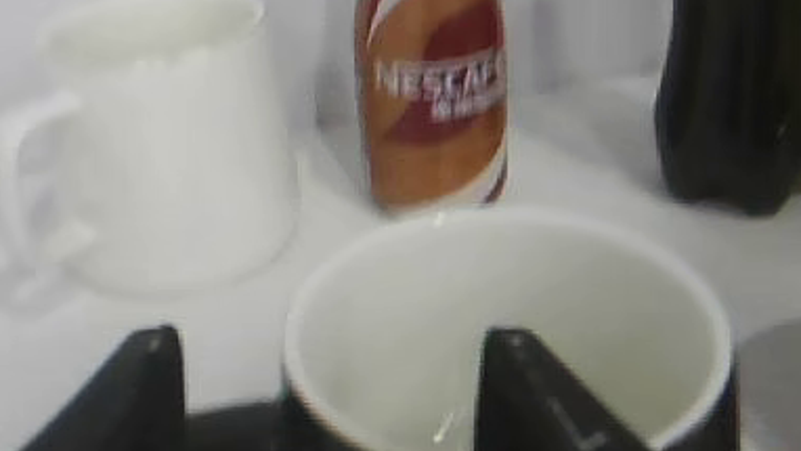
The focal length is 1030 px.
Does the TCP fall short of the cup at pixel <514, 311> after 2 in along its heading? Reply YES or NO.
YES.
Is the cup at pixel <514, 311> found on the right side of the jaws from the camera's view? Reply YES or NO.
YES.
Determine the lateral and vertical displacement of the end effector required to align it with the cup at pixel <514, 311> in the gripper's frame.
Right 1.6 in, down 1.6 in.
